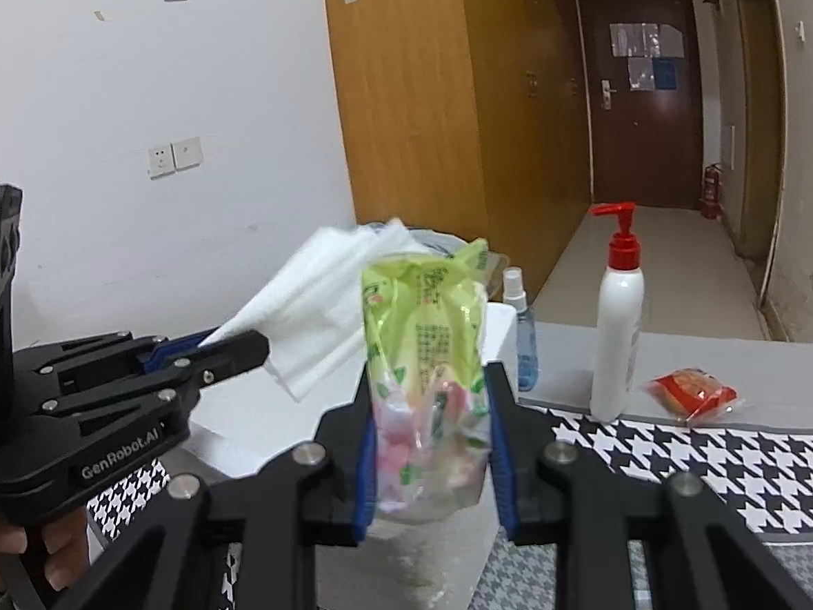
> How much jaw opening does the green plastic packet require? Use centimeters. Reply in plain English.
Around 3 centimetres, I'd say.
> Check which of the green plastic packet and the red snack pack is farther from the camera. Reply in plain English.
Probably the red snack pack.
